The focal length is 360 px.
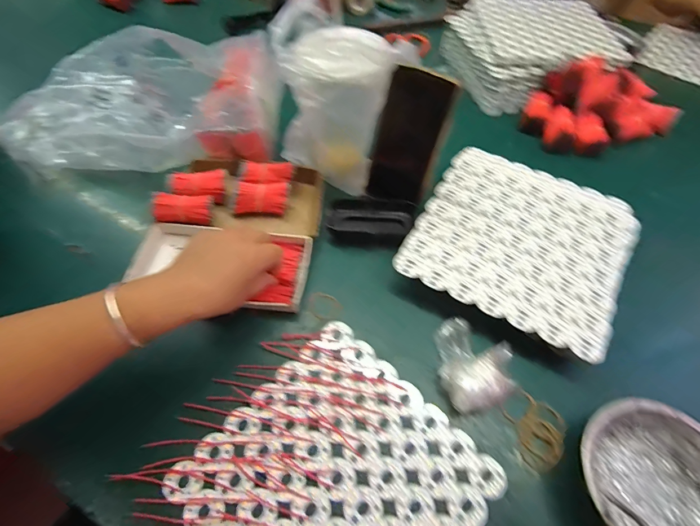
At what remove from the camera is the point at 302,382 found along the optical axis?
356 millimetres

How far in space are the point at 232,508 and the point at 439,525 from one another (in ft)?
0.558

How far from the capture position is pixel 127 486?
0.305m

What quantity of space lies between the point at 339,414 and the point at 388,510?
8.5 centimetres

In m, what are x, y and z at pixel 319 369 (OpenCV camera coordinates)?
(-0.031, 0.107, 0.365)

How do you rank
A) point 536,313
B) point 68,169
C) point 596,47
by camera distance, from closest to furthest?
point 536,313 → point 68,169 → point 596,47

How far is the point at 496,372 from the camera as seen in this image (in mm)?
342

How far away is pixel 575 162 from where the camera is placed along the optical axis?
551mm

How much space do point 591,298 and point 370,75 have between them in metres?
0.322

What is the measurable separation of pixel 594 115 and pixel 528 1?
0.283 m

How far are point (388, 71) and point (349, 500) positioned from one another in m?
0.401

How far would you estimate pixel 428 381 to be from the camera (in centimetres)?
35.9

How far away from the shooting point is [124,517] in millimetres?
293

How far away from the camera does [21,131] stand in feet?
1.659

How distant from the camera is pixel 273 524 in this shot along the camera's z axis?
29.3 centimetres

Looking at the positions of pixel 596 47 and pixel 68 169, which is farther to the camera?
pixel 596 47

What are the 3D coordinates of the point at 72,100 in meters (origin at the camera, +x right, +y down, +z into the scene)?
(-0.398, -0.233, 0.519)

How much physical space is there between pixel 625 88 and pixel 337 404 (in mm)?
637

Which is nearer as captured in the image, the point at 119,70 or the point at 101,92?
the point at 101,92

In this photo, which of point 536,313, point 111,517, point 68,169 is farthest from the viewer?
point 68,169

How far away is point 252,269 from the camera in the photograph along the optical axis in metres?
0.342

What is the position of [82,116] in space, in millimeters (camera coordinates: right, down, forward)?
(-383, -209, 517)
